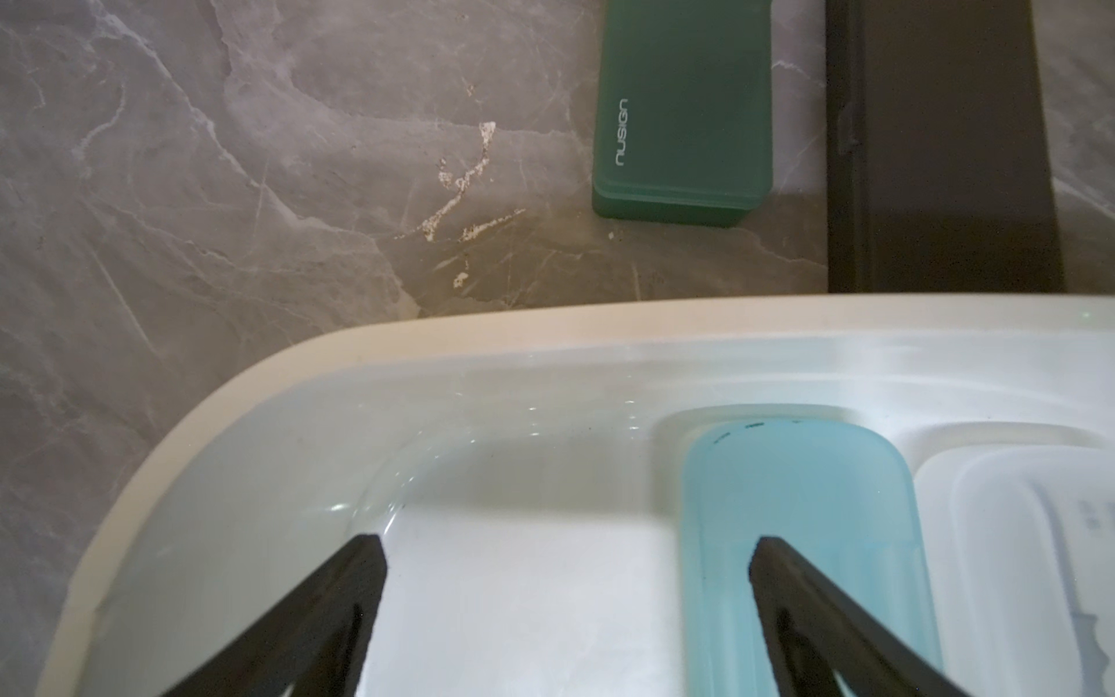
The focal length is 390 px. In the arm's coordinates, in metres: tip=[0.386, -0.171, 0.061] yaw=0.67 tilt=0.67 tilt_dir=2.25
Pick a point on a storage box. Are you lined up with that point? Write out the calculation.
Storage box: pixel (423, 344)
Going straight down, the gripper lands at: (562, 509)
Gap right in the image ~ -0.029 m
Gap up in the image ~ 0.046 m
Image right, in the arm's axes = (cos(yaw), sin(yaw)) = (cos(0.67), sin(0.67)) = (0.784, 0.621)
Image up, in the arm's axes = (-sin(yaw), cos(yaw)) = (-0.621, 0.784)
Move = gap right * image right + gap up * image up = -0.029 * (0.784, 0.621) + 0.046 * (-0.621, 0.784) = (-0.051, 0.018) m
New position = tip + move = (0.386, -0.171) + (-0.051, 0.018) = (0.335, -0.153) m
Length of the move = sqrt((-0.051)**2 + 0.018**2) = 0.054 m
Lined up (within 0.02 m)? 0.054 >= 0.02, so no
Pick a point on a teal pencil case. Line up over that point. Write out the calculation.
Teal pencil case: pixel (802, 483)
Going straight down, the gripper lands at: (562, 509)
Gap right in the image ~ 0.081 m
Gap up in the image ~ 0.011 m
Image right, in the arm's axes = (cos(yaw), sin(yaw)) = (cos(0.67), sin(0.67)) = (0.784, 0.621)
Image up, in the arm's axes = (-sin(yaw), cos(yaw)) = (-0.621, 0.784)
Move = gap right * image right + gap up * image up = 0.081 * (0.784, 0.621) + 0.011 * (-0.621, 0.784) = (0.057, 0.059) m
New position = tip + move = (0.386, -0.171) + (0.057, 0.059) = (0.443, -0.112) m
Length of the move = sqrt(0.057**2 + 0.059**2) = 0.082 m
Lined up already (within 0.02 m)? 0.082 >= 0.02, so no
